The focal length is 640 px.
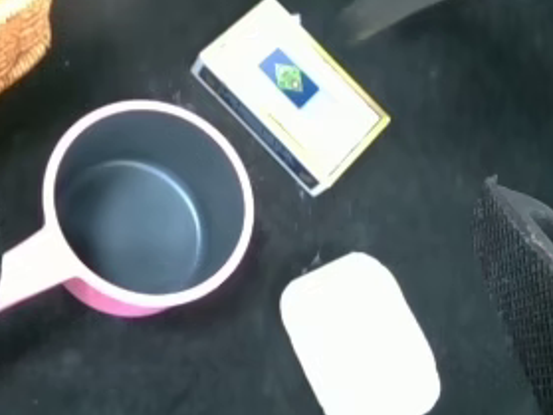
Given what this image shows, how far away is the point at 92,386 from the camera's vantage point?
0.272m

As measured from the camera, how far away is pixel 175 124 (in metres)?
0.280

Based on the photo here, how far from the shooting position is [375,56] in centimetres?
39.7

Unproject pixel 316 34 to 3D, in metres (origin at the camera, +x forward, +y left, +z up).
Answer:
(0.383, -0.021, 0.100)

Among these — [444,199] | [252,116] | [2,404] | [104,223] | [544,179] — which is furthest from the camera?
[544,179]

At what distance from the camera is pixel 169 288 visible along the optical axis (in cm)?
29.8

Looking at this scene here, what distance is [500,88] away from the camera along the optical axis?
1.427 ft

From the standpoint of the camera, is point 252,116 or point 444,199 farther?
point 444,199

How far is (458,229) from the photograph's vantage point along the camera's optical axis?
15.08 inches

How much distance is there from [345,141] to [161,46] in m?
0.109

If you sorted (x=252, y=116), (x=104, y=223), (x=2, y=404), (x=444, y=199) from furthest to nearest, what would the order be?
(x=444, y=199)
(x=252, y=116)
(x=104, y=223)
(x=2, y=404)

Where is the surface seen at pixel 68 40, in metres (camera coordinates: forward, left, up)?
(0.314, 0.105, 0.084)

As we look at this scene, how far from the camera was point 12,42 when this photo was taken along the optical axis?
26.6cm

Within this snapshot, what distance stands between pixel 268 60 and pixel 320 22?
0.064 metres

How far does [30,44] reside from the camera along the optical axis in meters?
0.286

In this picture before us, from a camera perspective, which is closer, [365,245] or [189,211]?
[189,211]

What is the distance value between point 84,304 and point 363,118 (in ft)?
0.585

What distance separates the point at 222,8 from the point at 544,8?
9.52 inches

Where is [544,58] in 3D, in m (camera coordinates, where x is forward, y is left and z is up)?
(0.460, -0.176, 0.098)

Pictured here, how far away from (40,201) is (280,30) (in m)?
0.156

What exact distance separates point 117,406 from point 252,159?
142 millimetres

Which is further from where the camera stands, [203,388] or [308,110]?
[308,110]

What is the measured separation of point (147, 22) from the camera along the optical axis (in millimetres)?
335
